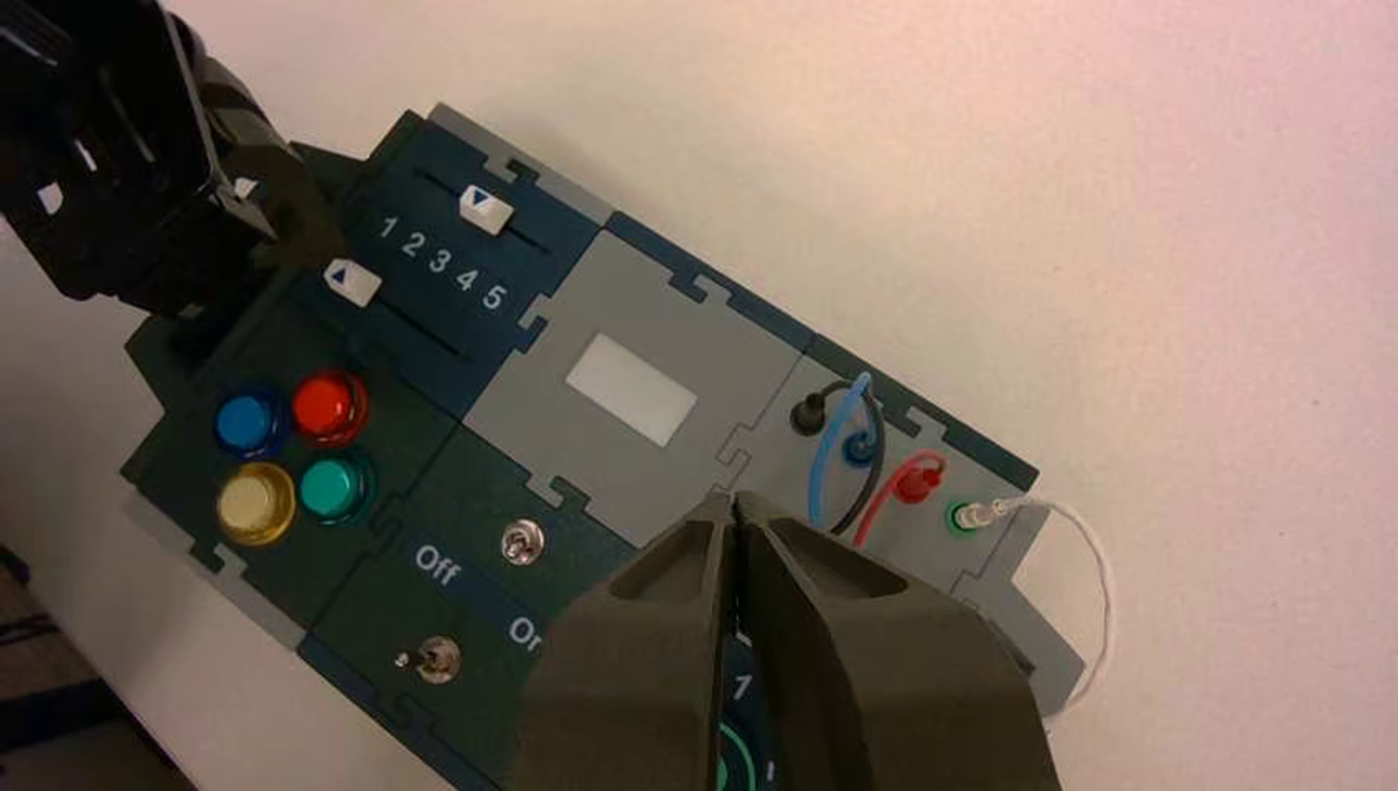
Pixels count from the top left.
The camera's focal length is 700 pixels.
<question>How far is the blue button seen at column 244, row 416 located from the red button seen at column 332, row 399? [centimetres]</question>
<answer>Roughly 3.7 centimeters.</answer>
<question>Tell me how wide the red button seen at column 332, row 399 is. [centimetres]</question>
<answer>Roughly 2.8 centimeters.</answer>
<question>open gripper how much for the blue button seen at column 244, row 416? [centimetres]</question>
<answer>Roughly 2.2 centimeters.</answer>
